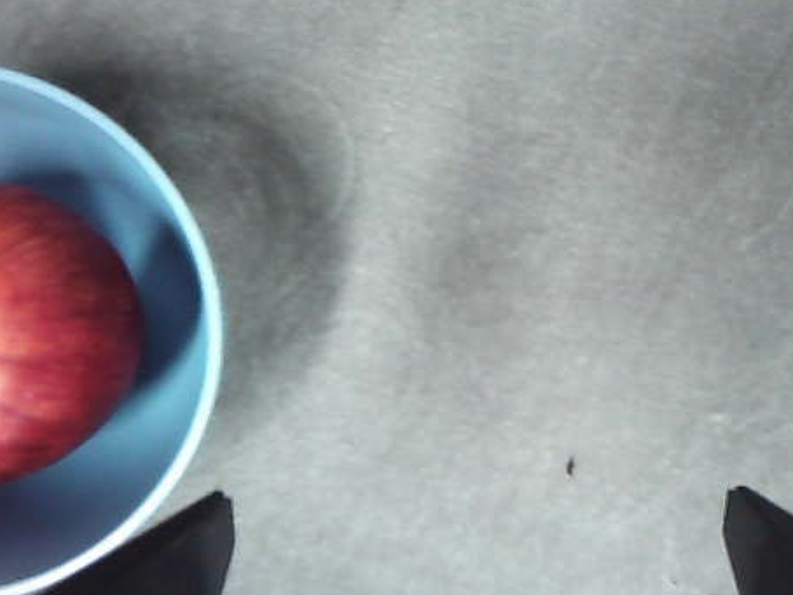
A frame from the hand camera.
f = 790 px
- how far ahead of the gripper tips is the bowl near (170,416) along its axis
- 0.084 m
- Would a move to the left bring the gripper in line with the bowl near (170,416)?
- yes
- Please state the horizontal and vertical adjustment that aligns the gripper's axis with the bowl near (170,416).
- 0.084 m to the left; 0.027 m down
